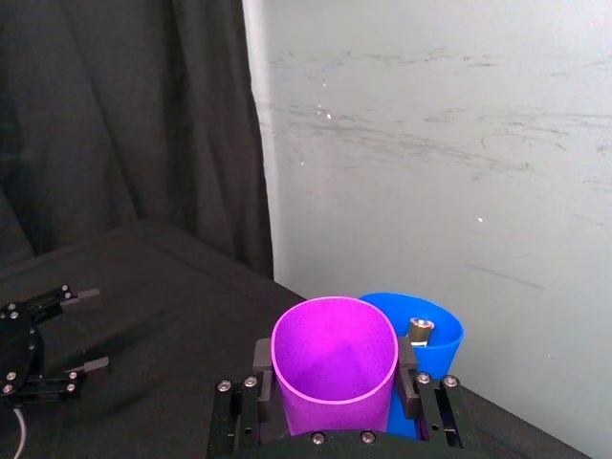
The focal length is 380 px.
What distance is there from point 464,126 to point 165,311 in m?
0.517

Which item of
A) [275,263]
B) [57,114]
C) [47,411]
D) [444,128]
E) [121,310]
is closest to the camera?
[47,411]

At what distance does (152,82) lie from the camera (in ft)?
2.358

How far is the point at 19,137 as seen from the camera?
62.4cm

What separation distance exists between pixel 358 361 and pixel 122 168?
0.715 m

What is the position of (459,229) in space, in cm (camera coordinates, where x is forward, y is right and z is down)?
(64.3, 26.4, -0.2)

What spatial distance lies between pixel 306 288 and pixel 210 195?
0.363 metres

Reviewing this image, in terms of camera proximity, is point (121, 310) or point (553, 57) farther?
point (121, 310)

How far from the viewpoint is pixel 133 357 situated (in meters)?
0.451

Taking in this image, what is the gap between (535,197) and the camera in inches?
21.27

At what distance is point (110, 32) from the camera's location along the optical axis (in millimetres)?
645

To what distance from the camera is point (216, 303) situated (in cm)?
53.4

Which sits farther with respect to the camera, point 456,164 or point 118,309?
point 456,164

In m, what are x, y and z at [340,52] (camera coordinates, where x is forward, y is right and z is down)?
(0.675, 0.064, -0.321)

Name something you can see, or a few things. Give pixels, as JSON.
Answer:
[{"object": "bright blue plastic tumbler", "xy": [439, 358]}]

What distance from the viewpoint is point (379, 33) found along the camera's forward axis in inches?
24.05

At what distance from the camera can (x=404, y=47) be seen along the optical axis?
1.939 ft

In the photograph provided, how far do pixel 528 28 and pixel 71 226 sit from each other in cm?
81.8
